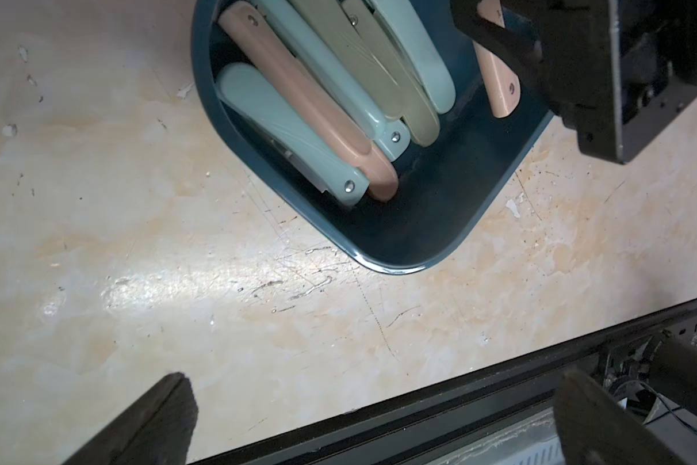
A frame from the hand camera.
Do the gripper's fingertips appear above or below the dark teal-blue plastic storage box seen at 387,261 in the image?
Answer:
below
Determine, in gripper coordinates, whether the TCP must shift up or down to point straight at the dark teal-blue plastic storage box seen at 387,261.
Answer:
down
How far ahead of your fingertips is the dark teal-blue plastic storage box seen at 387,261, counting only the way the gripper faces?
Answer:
around 90mm
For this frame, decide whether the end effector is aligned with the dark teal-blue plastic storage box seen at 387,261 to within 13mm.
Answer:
no
